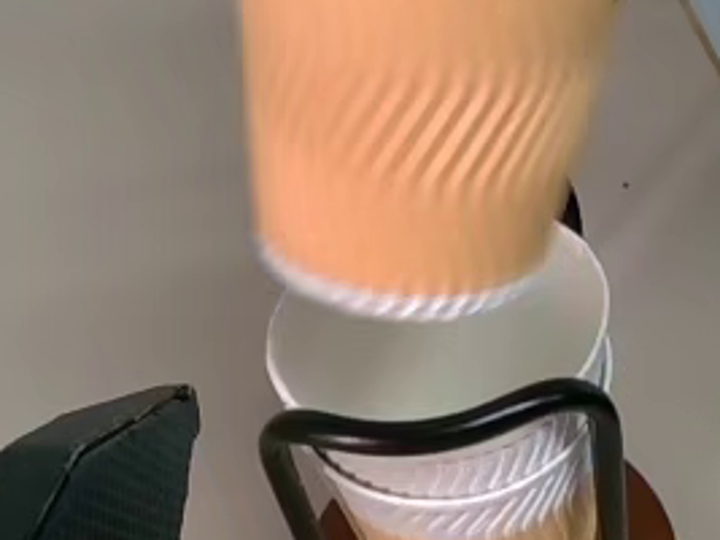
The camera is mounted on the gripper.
[request] Where in the image do you see any paper cups, and how far from the camera (in millimetres)? It may not be in the frame, in which case answer null.
[reply] x=430, y=31, 161 mm
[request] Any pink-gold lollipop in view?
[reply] No.
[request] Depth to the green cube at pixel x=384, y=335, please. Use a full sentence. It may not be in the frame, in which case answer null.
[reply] null
